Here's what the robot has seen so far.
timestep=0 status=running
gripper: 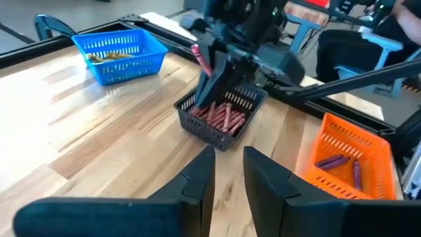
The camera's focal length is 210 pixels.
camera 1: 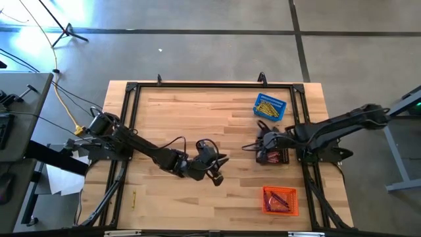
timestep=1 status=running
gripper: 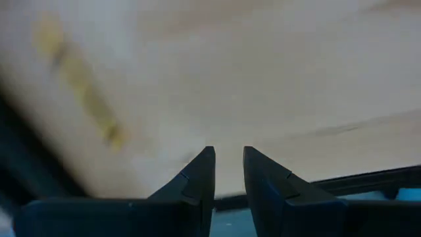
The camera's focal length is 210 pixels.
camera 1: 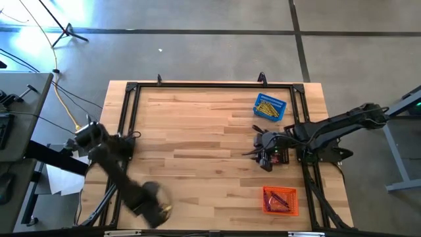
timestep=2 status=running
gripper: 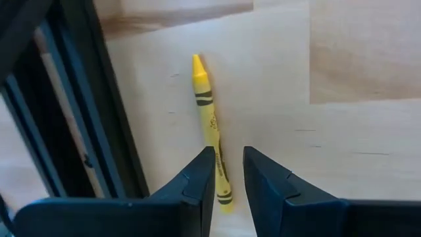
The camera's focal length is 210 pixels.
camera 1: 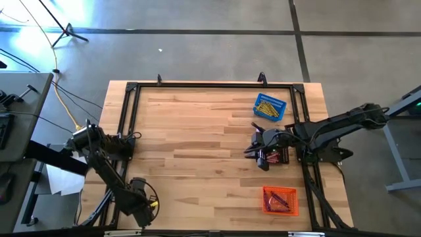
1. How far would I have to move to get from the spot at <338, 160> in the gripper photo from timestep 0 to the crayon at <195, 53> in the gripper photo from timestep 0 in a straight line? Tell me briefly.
~31.2 centimeters
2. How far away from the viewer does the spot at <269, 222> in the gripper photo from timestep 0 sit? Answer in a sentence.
I'd say 7.0 centimeters.
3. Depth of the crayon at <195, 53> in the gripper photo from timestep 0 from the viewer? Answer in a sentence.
That's 26.0 centimeters.
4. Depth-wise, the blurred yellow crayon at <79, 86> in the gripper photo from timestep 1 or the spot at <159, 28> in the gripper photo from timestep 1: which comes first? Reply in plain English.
Should be the spot at <159, 28> in the gripper photo from timestep 1.
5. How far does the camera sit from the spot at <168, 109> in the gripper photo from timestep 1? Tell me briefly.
Depth: 15.4 centimeters.
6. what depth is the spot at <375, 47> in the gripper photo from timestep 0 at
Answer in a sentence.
I'd say 152.0 centimeters.
